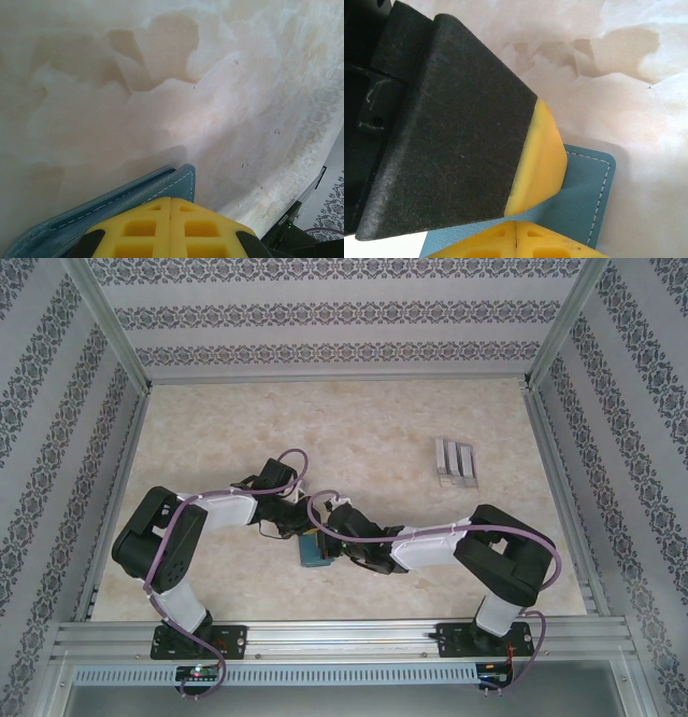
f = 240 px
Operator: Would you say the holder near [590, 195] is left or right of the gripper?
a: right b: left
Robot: a
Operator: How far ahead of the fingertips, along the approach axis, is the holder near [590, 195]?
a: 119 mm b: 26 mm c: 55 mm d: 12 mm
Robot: d
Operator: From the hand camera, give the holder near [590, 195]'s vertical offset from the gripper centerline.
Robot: up 9 mm
